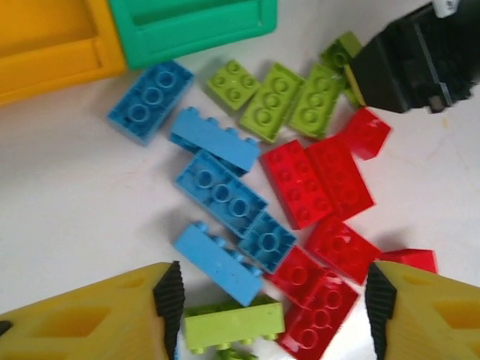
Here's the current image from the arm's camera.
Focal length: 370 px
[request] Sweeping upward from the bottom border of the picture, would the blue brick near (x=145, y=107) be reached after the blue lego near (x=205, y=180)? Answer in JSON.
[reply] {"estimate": "yes"}
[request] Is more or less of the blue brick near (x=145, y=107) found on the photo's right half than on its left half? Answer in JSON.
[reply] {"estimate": "less"}
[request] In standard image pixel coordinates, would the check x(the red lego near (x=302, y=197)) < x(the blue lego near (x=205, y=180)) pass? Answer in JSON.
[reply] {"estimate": "no"}
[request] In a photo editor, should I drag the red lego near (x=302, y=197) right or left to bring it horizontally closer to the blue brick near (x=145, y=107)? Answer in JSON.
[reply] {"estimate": "left"}
